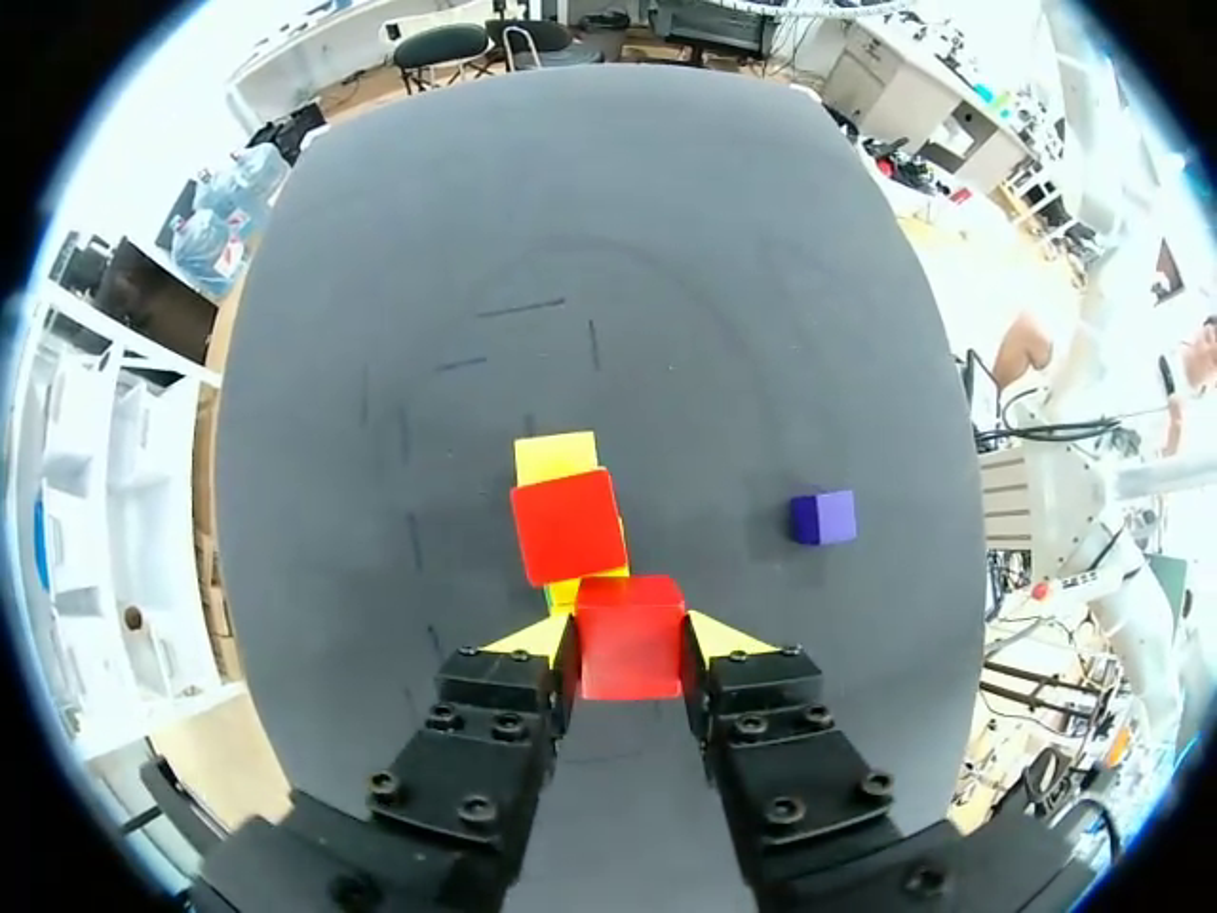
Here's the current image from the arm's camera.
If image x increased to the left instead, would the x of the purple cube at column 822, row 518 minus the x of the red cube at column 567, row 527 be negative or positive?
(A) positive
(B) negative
(B)
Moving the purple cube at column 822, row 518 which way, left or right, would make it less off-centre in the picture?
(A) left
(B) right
(A)
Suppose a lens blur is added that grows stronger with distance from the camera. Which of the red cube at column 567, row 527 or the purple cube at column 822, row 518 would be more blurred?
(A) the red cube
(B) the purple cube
(B)
